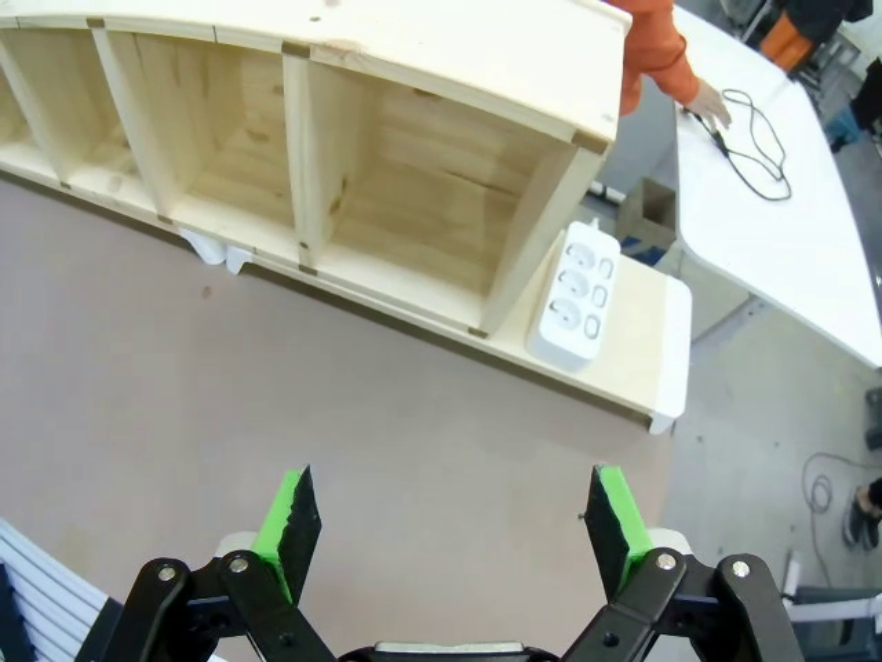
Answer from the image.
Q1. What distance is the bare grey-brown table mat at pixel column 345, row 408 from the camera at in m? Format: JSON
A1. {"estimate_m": 0.518}

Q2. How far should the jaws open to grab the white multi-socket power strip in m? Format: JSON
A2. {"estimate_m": 0.074}

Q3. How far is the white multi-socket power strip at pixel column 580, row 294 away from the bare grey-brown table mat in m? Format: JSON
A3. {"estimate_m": 0.281}

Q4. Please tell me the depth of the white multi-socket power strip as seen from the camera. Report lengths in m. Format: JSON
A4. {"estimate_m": 0.529}

